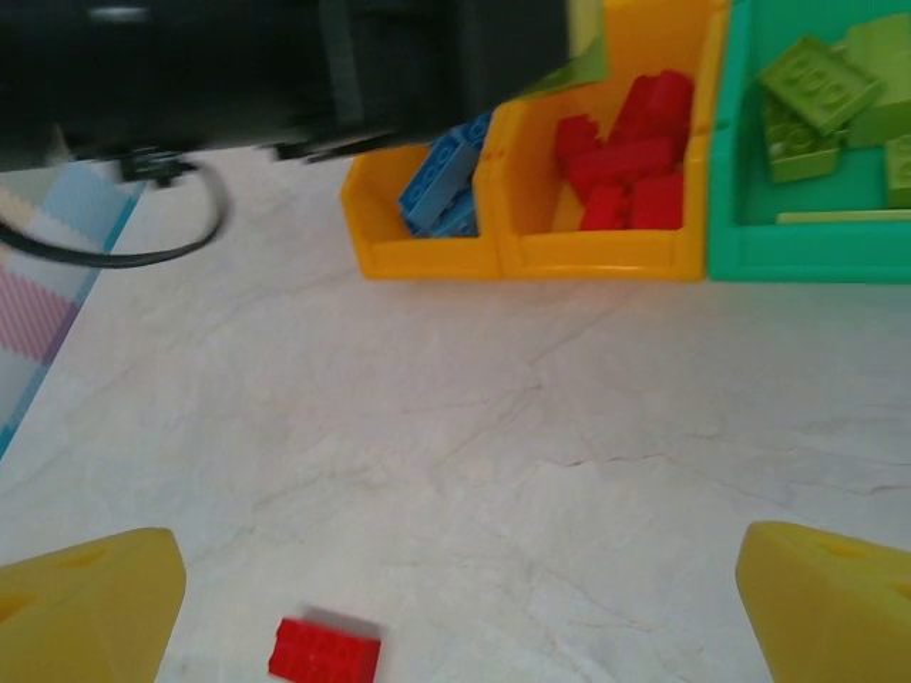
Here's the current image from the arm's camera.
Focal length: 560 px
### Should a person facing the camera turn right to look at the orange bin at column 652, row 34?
no

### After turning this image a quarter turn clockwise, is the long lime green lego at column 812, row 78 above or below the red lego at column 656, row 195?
below

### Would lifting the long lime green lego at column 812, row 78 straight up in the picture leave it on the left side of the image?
no

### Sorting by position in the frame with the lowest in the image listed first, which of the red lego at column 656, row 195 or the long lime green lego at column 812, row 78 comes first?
the red lego

